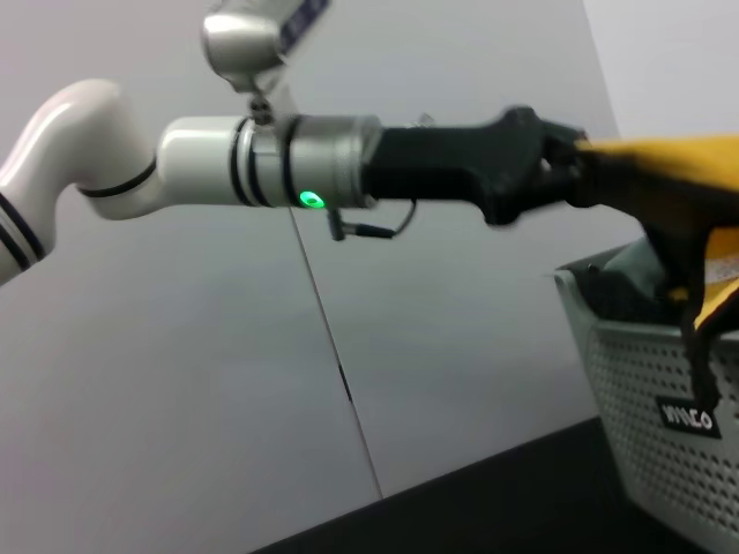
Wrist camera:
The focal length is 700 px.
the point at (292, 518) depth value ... 0.713 m
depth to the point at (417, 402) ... 0.749 m
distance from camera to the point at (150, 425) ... 0.675 m
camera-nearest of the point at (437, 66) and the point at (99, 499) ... the point at (99, 499)
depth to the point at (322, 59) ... 0.728 m
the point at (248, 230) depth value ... 0.701 m
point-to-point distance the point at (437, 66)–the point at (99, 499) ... 0.555 m
